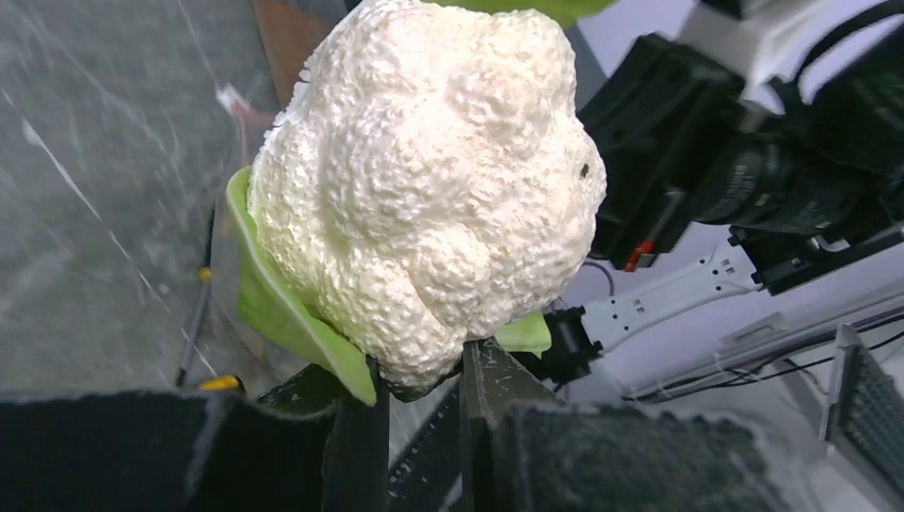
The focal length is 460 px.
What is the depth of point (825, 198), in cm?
23.5
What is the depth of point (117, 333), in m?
0.347
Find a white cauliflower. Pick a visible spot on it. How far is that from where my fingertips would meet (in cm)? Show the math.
Where the fingertips would meet: pixel (431, 313), depth ≈ 14.9 cm
White cauliflower: pixel (428, 189), depth ≈ 8.6 cm
Forward = object depth - fingertip depth = 8.6 - 14.9 = -6.3 cm
Right of the fingertips ≈ 0.2 cm
Down from the fingertips ≈ -3.0 cm
Distance = √(forward² + right² + down²) = √((-6.3)² + 0.2² + (-3.0)²) = 7.0 cm
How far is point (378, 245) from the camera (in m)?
0.090
